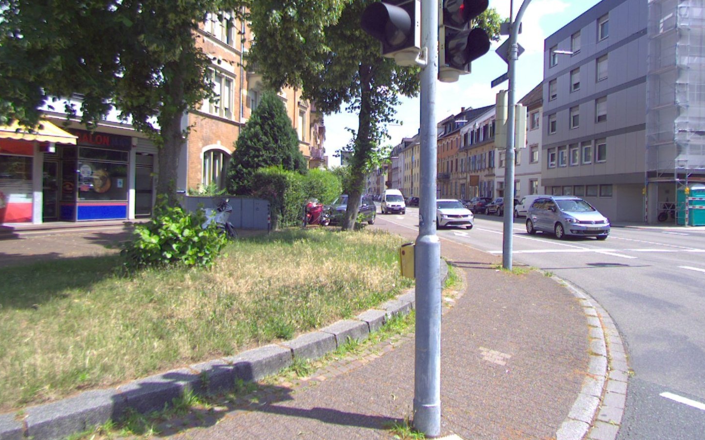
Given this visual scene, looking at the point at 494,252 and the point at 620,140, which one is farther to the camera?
the point at 620,140

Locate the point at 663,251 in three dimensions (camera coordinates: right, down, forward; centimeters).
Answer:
(841, 81, 1330)

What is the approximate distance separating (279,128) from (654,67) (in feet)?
71.8

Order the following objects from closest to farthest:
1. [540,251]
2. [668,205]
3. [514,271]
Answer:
1. [514,271]
2. [540,251]
3. [668,205]

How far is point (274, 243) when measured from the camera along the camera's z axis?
10.7m

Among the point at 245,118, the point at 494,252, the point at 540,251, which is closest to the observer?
the point at 494,252

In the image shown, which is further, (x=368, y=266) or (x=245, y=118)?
(x=245, y=118)

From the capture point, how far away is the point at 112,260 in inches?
322

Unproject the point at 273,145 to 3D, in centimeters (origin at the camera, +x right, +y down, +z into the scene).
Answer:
(-347, -315, 2105)

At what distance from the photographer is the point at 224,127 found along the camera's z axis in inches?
883

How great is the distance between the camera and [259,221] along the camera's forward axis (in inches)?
731

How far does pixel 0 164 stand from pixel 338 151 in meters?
12.0

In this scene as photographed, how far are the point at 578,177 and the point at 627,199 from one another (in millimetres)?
4914

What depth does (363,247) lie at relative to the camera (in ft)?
32.1

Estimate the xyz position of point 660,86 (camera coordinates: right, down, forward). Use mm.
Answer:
(17397, -7273, 27327)

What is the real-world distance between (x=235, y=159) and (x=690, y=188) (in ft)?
77.5

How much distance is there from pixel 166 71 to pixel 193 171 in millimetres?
14252

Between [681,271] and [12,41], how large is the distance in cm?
1152

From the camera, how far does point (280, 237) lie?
11.6 meters

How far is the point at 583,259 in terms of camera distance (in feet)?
38.1

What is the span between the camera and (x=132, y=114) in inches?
368

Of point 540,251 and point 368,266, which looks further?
point 540,251

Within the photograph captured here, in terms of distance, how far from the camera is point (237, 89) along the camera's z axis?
23.4 meters
